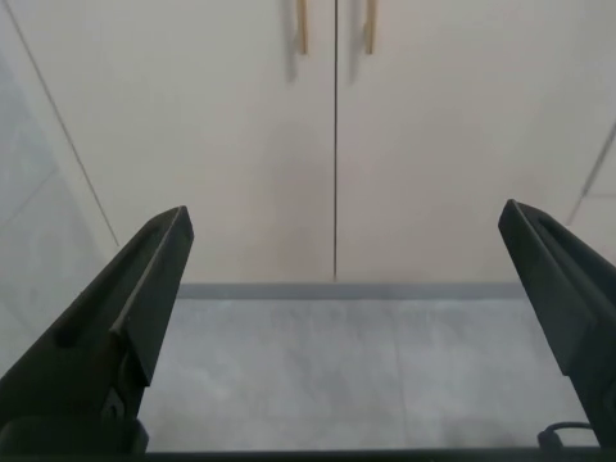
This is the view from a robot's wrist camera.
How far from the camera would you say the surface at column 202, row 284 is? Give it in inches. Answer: approximately 31.5 inches
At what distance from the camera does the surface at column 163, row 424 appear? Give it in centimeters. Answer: approximately 72.9 centimeters
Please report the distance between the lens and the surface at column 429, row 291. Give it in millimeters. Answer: approximately 877 millimeters
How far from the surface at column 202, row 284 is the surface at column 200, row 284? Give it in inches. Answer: approximately 0.1 inches
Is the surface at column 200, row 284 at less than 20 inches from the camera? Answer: no
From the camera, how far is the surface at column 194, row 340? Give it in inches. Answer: approximately 33.1 inches
